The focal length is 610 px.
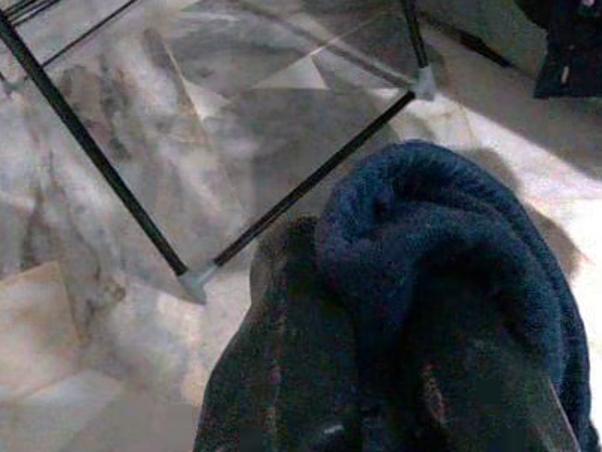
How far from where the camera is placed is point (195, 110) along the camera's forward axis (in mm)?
1036

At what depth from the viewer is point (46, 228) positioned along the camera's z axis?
936 mm

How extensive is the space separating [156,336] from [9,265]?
26.7cm

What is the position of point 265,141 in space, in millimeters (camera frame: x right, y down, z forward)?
(-58, -135, 984)

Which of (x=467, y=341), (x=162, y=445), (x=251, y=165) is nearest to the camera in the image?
(x=467, y=341)

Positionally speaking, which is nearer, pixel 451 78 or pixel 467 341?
pixel 467 341

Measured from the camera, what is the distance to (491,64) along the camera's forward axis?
102.8 centimetres

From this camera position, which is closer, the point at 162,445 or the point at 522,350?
the point at 522,350

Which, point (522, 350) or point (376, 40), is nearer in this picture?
point (522, 350)

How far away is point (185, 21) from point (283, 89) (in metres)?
0.277

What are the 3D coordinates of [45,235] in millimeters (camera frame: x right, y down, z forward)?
(-387, 15, 927)

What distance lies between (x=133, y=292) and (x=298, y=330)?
2.751 feet

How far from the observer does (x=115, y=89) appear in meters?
1.086

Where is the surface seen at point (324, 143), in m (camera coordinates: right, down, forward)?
(0.038, -0.131, 0.969)

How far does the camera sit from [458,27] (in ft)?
3.477

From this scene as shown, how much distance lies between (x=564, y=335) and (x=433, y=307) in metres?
0.021

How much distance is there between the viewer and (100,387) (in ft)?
2.606

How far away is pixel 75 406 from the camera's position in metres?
0.784

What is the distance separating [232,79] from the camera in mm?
1068

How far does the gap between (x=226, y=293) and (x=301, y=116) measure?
0.334 meters

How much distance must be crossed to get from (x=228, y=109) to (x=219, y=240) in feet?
0.838

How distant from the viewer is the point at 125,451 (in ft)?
2.445

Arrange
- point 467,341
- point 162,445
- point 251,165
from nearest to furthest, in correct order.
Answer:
point 467,341, point 162,445, point 251,165
